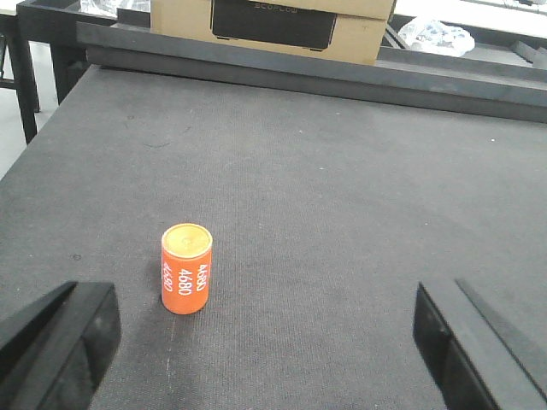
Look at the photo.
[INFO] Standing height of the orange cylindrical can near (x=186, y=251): 7.9 cm
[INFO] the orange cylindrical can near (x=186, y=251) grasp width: 4.3 cm
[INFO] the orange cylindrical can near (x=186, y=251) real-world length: 8.7 cm
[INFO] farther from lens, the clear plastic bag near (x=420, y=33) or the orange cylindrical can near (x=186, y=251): The clear plastic bag
